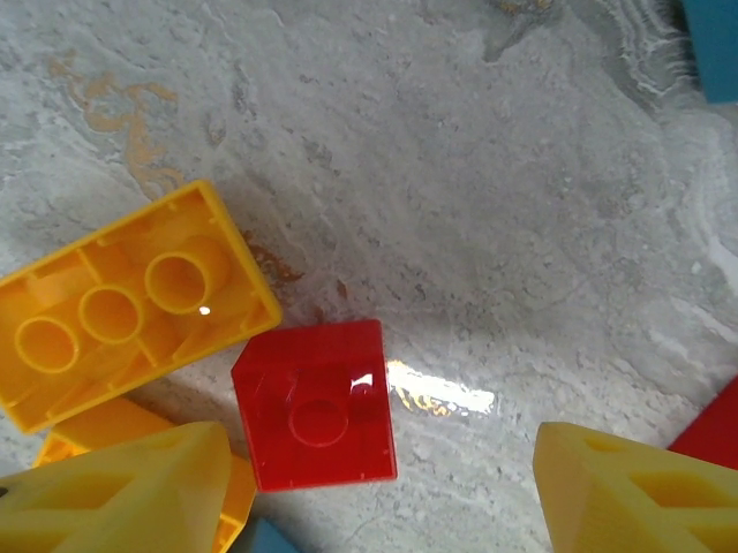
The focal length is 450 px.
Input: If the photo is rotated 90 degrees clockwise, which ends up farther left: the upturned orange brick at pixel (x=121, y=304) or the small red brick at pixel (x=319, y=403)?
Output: The small red brick
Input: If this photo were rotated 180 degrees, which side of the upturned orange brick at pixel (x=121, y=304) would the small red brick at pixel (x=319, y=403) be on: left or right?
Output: Left
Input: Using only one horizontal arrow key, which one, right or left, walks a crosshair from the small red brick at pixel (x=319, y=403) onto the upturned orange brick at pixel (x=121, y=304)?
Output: Left
